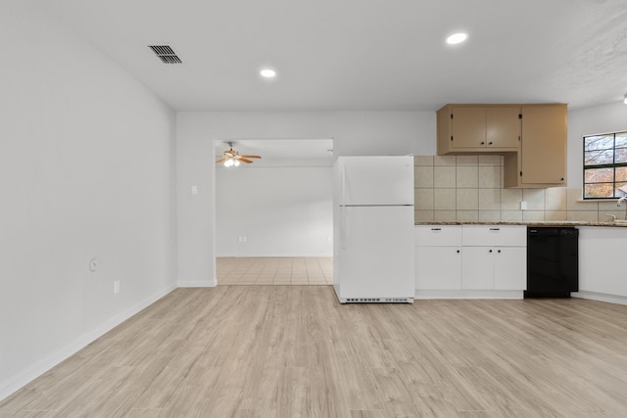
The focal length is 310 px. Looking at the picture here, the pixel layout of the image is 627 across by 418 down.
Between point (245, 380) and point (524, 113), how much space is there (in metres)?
4.31

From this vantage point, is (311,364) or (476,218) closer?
(311,364)

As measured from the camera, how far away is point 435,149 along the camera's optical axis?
4297mm

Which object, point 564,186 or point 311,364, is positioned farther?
point 564,186

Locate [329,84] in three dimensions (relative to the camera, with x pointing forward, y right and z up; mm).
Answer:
(3354, 173, 1329)

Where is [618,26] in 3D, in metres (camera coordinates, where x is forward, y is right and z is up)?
(2.28, 2.22, 1.33)

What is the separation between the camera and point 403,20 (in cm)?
221

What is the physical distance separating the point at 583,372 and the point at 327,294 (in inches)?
97.2

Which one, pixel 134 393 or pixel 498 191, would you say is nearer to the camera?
pixel 134 393

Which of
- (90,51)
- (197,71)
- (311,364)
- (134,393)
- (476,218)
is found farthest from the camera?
(476,218)

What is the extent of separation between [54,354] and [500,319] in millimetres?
3642

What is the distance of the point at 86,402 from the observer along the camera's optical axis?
1.70 meters

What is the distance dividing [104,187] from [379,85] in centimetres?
285

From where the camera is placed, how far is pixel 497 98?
3777 mm

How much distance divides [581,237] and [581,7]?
2.66m

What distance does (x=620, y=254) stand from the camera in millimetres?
3459

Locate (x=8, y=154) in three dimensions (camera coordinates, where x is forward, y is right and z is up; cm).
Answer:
(178, -173, 31)

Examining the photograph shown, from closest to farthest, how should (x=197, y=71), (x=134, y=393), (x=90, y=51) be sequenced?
1. (x=134, y=393)
2. (x=90, y=51)
3. (x=197, y=71)

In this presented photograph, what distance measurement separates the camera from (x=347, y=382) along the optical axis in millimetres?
1889

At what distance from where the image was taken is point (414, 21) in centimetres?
222

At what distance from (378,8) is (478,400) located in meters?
2.45

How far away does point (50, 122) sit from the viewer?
209cm

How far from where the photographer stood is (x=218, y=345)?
243 cm
